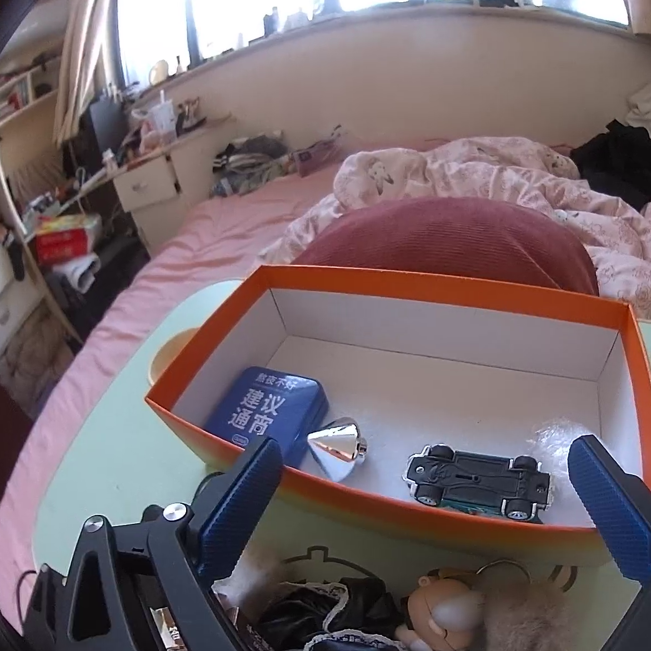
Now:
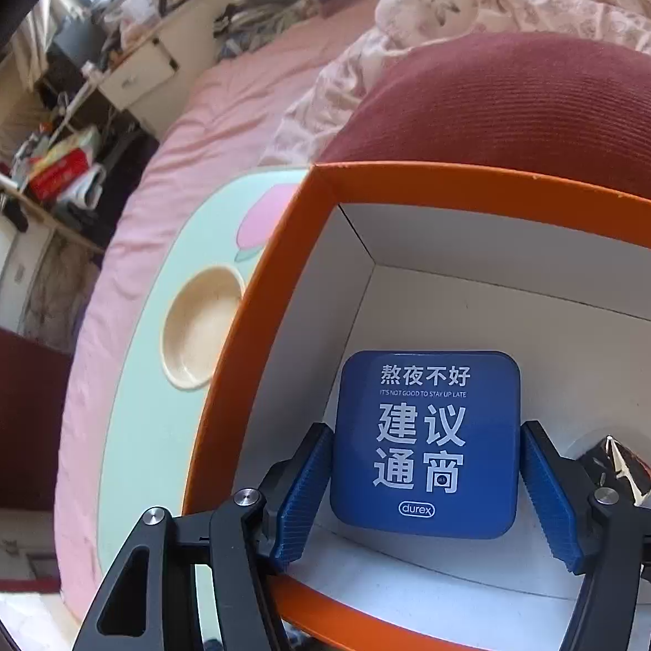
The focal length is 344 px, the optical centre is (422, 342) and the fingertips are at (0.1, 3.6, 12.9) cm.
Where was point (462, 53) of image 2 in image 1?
[369, 214]
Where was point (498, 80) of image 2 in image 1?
[381, 230]
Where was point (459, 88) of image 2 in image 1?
[358, 235]
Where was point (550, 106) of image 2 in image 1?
[403, 243]
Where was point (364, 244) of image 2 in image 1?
[282, 319]
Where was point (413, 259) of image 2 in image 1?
[312, 330]
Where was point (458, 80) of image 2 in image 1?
[359, 231]
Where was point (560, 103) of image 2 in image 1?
[409, 240]
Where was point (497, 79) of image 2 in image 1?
[380, 229]
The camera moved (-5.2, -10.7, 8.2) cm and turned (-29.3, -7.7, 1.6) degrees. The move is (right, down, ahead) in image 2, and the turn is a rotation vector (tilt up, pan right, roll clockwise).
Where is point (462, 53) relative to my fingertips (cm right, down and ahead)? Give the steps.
Match in image 1: (369, 214)
Lens distortion: too large to triangulate
Estimated depth ≈ 16.4 cm
Right of the camera ≈ 2.6 cm
Down from the camera ≈ -18.9 cm
From the fingertips = (right, down, depth) - fingertips = (2.6, -18.9, 16.4) - (0.1, 3.6, 12.9) = (2.5, -22.5, 3.5) cm
Between the fingers? no
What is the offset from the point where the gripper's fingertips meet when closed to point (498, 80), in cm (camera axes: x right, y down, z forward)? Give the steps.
Match in image 1: (381, 230)
Lens distortion: too large to triangulate
Estimated depth ≈ 15.1 cm
Right of the camera ≈ 4.3 cm
Down from the camera ≈ -15.0 cm
From the fingertips = (right, down, depth) - fingertips = (4.3, -15.0, 15.1) - (0.1, 3.6, 12.9) = (4.2, -18.6, 2.2) cm
Between the fingers? no
